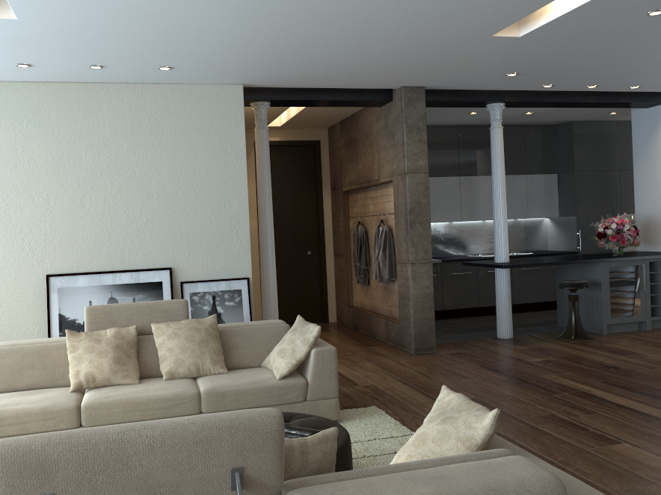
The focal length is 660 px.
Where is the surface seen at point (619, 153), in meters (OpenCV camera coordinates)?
(4.69, -1.53, 10.88)

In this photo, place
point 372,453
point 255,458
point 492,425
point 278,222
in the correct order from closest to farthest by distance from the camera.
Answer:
1. point 255,458
2. point 492,425
3. point 372,453
4. point 278,222

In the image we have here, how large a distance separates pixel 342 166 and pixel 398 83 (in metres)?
2.47

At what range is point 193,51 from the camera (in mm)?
5532

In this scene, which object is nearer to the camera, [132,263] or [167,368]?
[167,368]

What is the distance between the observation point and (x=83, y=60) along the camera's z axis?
561 cm

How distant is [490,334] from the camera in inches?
339

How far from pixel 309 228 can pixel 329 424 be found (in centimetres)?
658

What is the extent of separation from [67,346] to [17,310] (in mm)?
1791

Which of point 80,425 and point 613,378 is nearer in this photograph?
point 80,425

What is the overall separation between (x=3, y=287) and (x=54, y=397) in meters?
2.21

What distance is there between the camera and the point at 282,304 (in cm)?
1008

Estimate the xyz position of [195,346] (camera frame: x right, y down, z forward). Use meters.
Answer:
(-1.02, 0.75, 4.98)

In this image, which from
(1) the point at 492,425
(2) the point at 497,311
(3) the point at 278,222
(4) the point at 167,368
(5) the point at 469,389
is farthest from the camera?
(3) the point at 278,222

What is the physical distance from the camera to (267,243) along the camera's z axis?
736 centimetres

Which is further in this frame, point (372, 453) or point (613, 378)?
point (613, 378)

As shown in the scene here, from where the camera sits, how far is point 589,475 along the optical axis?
12.4 ft

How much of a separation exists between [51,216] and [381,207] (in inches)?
156

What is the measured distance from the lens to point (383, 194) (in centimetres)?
837

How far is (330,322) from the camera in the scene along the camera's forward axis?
1022 cm

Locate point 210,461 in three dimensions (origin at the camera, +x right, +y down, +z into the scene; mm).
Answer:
(-334, 594, 1841)

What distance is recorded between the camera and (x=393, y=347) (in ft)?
26.1

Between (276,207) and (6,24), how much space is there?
5717 millimetres
